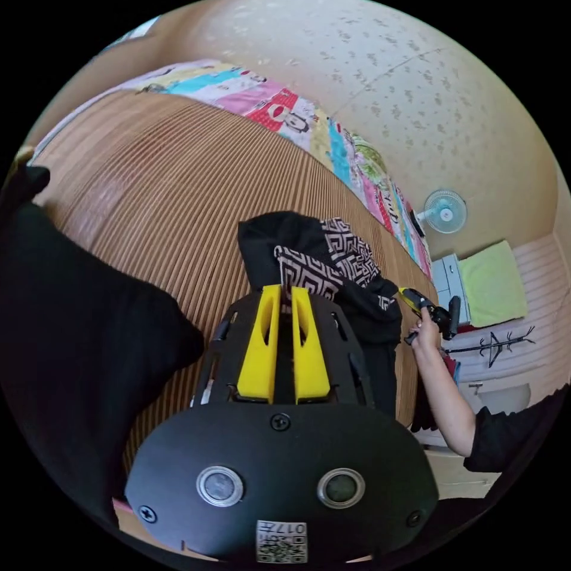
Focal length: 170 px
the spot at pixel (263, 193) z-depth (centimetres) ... 27
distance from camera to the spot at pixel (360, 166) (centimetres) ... 69
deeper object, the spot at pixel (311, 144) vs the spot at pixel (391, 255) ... spot at pixel (391, 255)
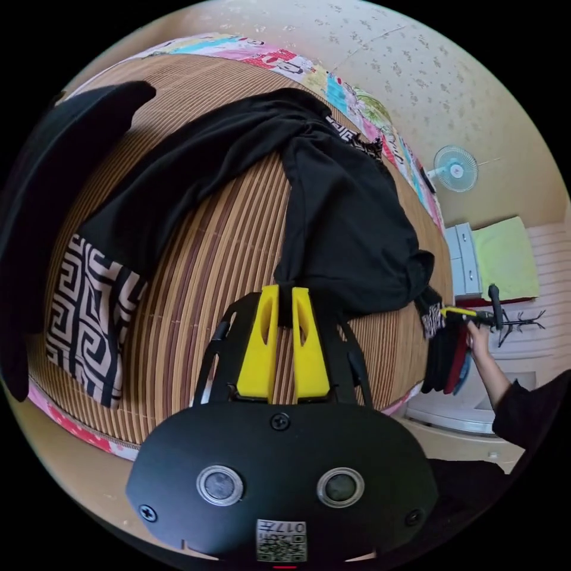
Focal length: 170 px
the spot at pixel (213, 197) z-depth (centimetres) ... 15
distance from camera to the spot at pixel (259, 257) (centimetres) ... 17
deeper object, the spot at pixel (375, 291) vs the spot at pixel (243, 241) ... spot at pixel (375, 291)
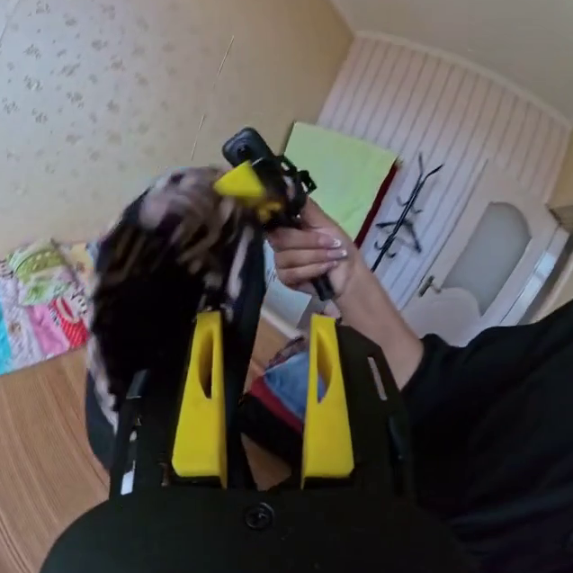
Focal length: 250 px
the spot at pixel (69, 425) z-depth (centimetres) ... 44
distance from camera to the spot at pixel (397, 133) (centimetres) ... 191
